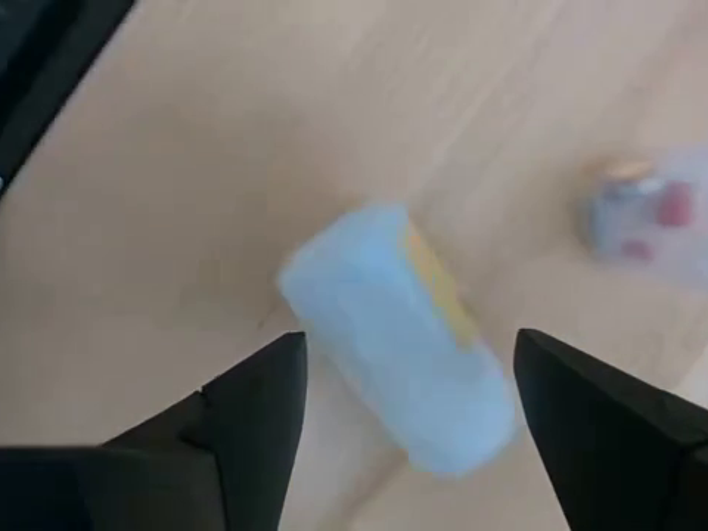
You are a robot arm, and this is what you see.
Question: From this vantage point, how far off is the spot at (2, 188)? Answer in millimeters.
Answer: 109

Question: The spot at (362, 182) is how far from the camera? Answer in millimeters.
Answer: 120

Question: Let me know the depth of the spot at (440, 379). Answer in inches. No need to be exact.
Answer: 4

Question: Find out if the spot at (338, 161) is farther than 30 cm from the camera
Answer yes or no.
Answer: No.

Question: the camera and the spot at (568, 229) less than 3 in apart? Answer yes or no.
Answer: No.

